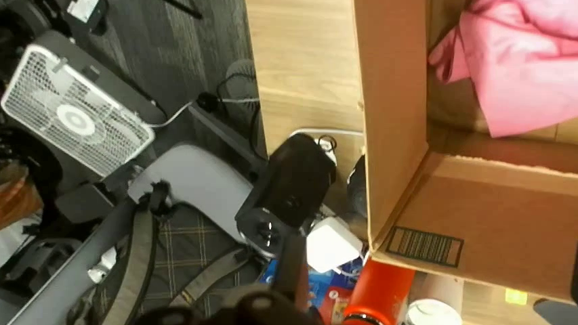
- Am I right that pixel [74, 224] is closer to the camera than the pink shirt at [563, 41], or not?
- Nope.
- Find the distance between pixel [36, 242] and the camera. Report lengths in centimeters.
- 231.1 centimeters.
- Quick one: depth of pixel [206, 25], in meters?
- 1.765 meters.
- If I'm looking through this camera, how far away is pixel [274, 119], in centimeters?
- 83.0 centimeters.
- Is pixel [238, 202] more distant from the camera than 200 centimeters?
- Nope.
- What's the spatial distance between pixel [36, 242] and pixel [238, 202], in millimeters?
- 1355 millimeters.
